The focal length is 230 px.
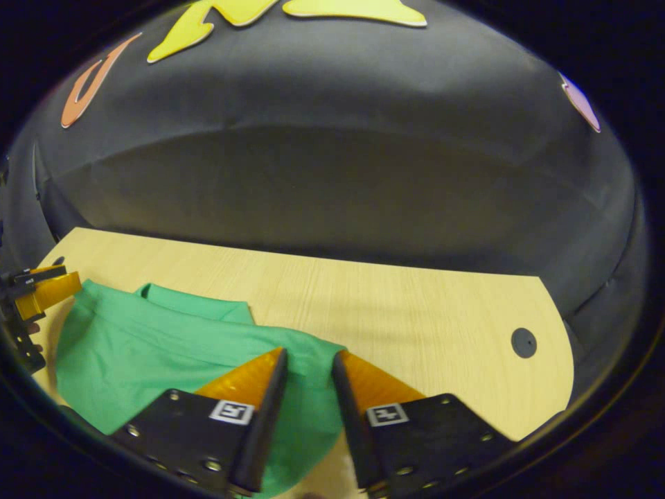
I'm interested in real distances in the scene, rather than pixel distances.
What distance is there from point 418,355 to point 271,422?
16.3cm

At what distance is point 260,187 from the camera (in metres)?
0.234

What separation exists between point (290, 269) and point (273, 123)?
0.621ft

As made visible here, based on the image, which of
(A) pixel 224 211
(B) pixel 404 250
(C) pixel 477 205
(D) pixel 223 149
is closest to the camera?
(D) pixel 223 149

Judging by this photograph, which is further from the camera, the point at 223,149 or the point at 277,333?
the point at 223,149

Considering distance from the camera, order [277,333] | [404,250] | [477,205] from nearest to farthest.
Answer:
[277,333] → [477,205] → [404,250]

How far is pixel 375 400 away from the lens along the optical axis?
76mm

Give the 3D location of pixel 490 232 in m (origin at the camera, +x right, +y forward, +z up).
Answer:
(0.222, 0.253, 0.028)

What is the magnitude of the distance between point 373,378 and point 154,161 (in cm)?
34.5

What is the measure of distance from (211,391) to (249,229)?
243 mm

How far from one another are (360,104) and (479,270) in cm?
32.2

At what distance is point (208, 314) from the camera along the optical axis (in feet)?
0.627

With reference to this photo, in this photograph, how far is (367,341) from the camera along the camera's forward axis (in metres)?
0.192

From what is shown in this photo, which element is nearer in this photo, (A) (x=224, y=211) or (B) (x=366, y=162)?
(B) (x=366, y=162)

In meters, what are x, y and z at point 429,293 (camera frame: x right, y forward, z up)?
(0.119, 0.249, -0.059)

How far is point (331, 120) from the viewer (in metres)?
0.175

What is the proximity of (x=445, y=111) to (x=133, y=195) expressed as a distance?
17.07 inches

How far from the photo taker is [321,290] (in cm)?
24.4

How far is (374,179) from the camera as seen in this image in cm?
22.0

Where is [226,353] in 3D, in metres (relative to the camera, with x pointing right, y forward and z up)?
(-0.089, 0.154, -0.101)

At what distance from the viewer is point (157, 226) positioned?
286mm

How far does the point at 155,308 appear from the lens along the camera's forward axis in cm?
17.3

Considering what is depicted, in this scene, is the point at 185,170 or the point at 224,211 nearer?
the point at 185,170
